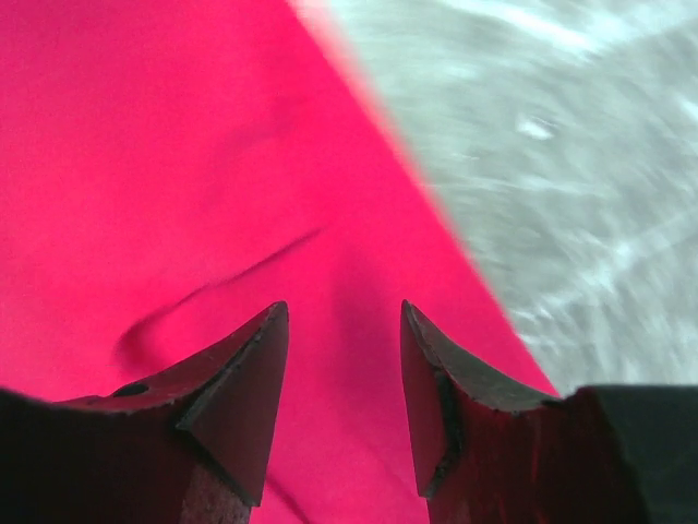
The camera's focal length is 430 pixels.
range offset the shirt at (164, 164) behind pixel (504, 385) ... 4 inches
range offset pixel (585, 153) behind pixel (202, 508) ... 5 inches
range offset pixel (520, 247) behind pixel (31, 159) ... 2 inches
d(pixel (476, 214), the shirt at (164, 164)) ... 6 inches
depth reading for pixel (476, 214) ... 8 inches
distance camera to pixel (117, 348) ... 8 inches
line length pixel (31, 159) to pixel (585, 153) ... 10 inches
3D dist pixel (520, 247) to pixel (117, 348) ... 8 inches
